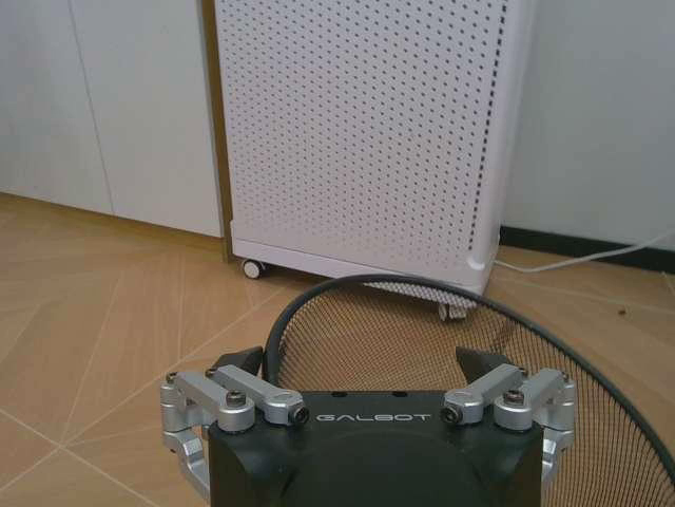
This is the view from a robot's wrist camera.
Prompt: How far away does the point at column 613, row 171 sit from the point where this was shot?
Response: The depth is 101.7 centimetres.

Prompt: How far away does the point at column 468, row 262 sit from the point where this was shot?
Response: The depth is 72.7 centimetres.

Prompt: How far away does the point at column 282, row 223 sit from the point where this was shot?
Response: The depth is 87.7 centimetres.

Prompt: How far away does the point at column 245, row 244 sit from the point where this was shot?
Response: The depth is 94.8 centimetres.

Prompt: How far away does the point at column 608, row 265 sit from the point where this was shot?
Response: The depth is 106.9 centimetres.

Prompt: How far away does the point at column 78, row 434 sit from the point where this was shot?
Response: The depth is 55.1 centimetres.

